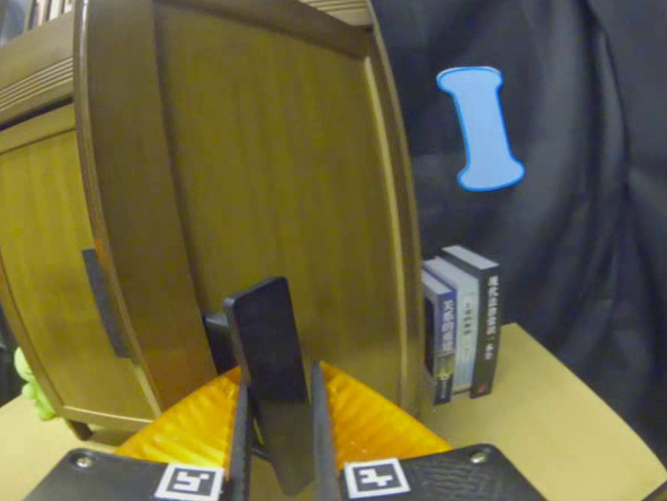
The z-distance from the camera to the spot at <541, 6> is 0.621 metres.
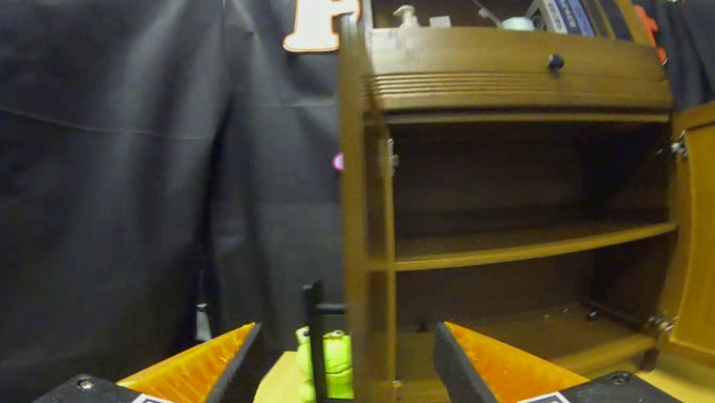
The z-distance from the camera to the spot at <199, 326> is 0.640 metres.
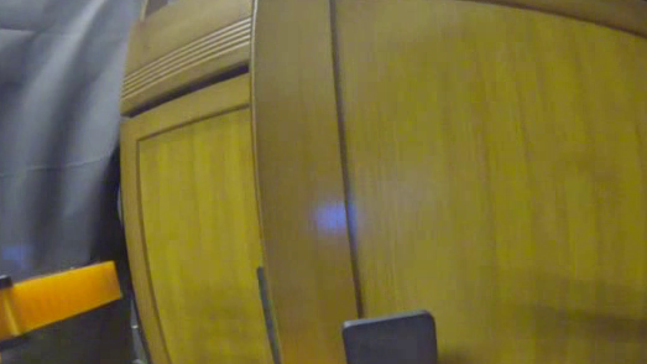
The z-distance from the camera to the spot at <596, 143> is 0.145 metres.
